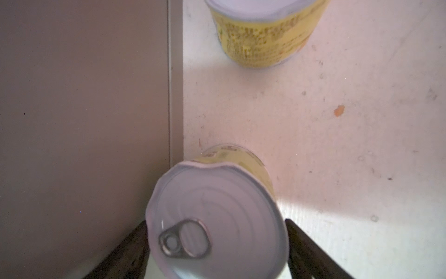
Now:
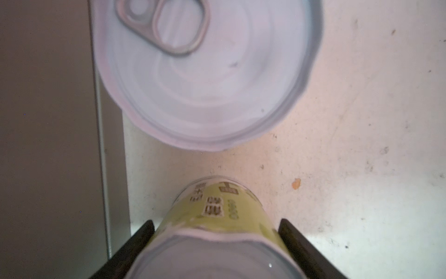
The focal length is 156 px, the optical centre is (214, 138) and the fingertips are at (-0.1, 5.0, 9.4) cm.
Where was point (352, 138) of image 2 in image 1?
[414, 63]
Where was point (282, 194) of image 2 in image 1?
[322, 121]
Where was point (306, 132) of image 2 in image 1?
[357, 58]
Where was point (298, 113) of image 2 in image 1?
[350, 38]
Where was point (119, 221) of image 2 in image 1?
[177, 133]
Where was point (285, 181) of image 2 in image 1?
[327, 108]
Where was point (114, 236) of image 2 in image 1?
[173, 142]
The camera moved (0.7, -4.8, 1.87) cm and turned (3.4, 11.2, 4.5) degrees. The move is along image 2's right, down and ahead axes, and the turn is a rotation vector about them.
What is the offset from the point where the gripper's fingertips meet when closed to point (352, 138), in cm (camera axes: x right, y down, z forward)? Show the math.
Same point in image 1: (414, 63)
Lens distortion: small, but non-square pixels can throw off triangulation
Estimated depth ~ 10.9 cm
Right of the camera = (x - centre x) * depth / focal length = (352 - 214) * 10.9 / 156 = 9.6 cm
Down from the camera = (y - centre y) * depth / focal length = (138 - 138) * 10.9 / 156 = 0.0 cm
From the fingertips = (right, down, depth) - fingertips = (9.6, 0.0, 10.9) - (-0.1, 5.0, 9.4) = (9.7, -5.0, 1.5) cm
If I closed now, would that point be between the fingertips? no
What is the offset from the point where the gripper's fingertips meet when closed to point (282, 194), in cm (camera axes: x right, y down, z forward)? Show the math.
Same point in image 1: (322, 121)
Lens distortion: small
Without the rotation = (322, 121) rotated by (-3.4, -11.2, -4.5) degrees = (280, 125)
Parallax in y = 125 - 194 = -69 px
Pixels from centre = 125 - 138 = -13 px
Depth = (focal length * move down - pixels from centre * move ahead) / parallax = (156 * (-4.8) - (-13) * 1.87) / (-69) = (-748.8 - (-24.31)) / (-69) = -724.49 / (-69) = 10.5 cm
Right of the camera ~ 4.6 cm
Down from the camera ~ 3.5 cm
From the fingertips = (right, down, depth) - fingertips = (4.6, 3.5, 10.5) - (-0.1, 5.0, 9.4) = (4.7, -1.5, 1.1) cm
If I closed now, would that point be between the fingertips? no
